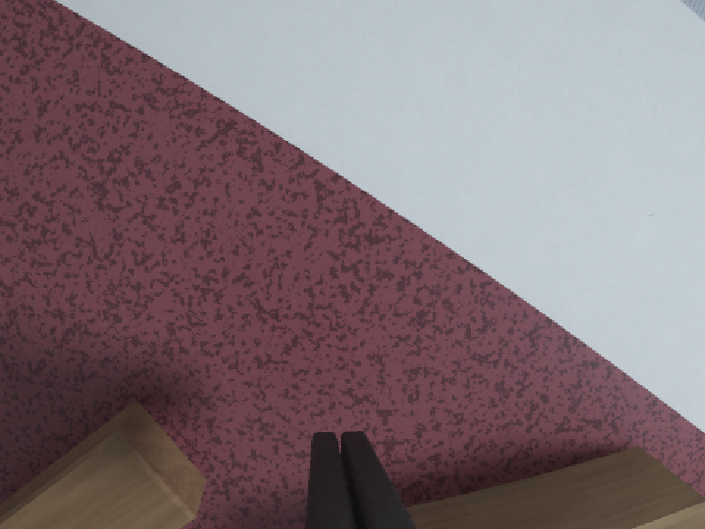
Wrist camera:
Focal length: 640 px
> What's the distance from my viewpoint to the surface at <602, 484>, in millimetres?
170 millimetres.
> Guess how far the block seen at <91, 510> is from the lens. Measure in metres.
0.145 metres.
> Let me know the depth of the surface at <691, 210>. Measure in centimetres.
17.9 centimetres.
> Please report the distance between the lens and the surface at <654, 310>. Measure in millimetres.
182 millimetres.
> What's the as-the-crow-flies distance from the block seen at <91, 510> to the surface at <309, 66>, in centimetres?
12.7 centimetres.
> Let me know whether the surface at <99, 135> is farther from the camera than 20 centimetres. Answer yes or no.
No.
